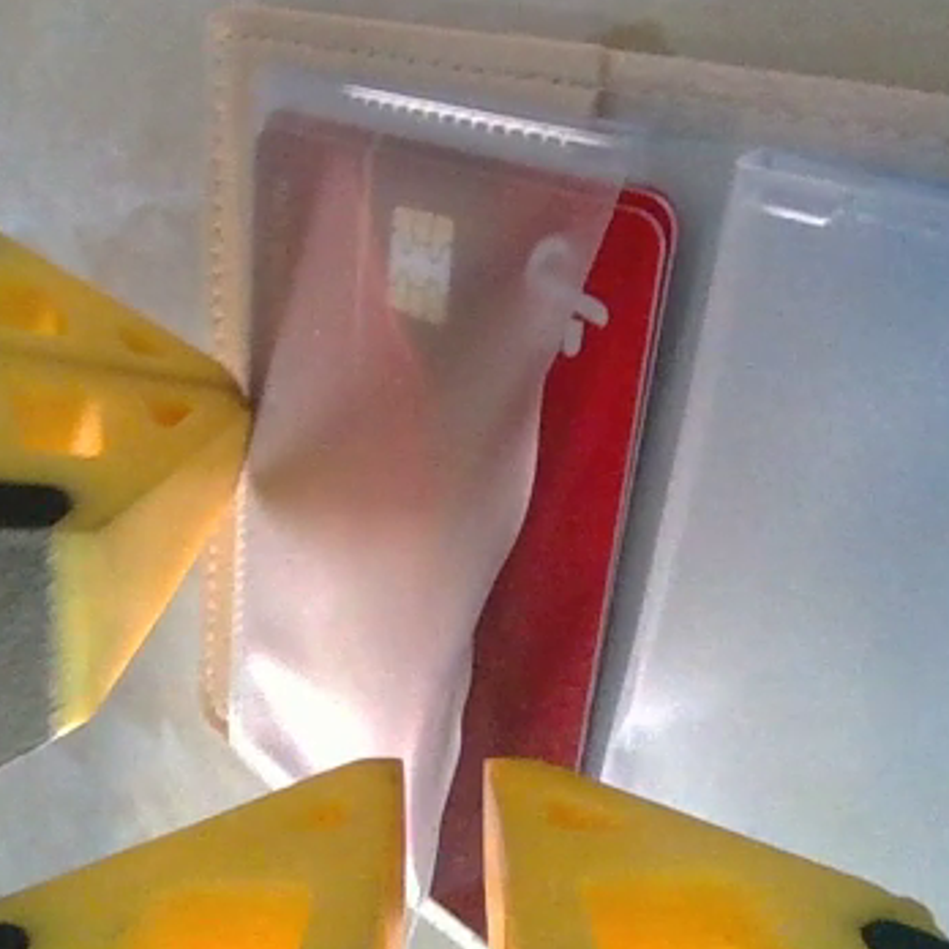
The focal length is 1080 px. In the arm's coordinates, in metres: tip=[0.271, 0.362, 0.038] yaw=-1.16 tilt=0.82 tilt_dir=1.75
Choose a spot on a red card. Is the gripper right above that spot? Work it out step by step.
Red card: pixel (538, 634)
Spot straight below the gripper: (625, 700)
Error right in the image ≈ -0.009 m
Error up in the image ≈ 0.005 m
Image right, in the arm's axes = (cos(yaw), sin(yaw)) = (cos(-1.16), sin(-1.16)) = (0.399, -0.917)
Image up, in the arm's axes = (-sin(yaw), cos(yaw)) = (0.917, 0.399)
Move = error right · image right + error up · image up = -0.009 · (0.399, -0.917) + 0.005 · (0.917, 0.399) = (0.001, 0.010) m
New position = tip + move = (0.271, 0.362) + (0.001, 0.010) = (0.272, 0.372) m
Length of the move = √(0.001² + 0.010²) = 0.010 m
Lined up (within 0.02 m)? 0.010 < 0.02, so yes
